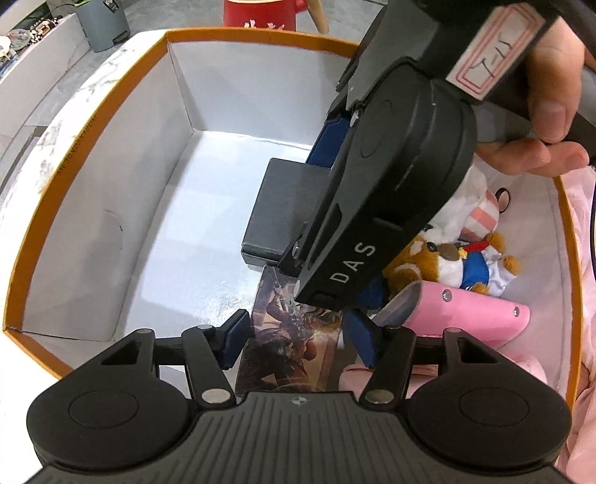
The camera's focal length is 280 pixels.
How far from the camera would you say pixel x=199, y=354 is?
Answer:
8.0 cm
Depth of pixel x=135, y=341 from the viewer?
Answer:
8.1 cm
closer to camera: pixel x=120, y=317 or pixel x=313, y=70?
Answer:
pixel x=313, y=70
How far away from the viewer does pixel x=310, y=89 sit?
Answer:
18.7 cm
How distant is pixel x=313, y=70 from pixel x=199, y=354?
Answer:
18.9 cm
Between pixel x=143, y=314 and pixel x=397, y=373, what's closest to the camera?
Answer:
pixel x=397, y=373
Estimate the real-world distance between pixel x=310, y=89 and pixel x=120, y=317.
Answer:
25.2 cm
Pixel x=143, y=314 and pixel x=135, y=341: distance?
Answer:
15.8 cm
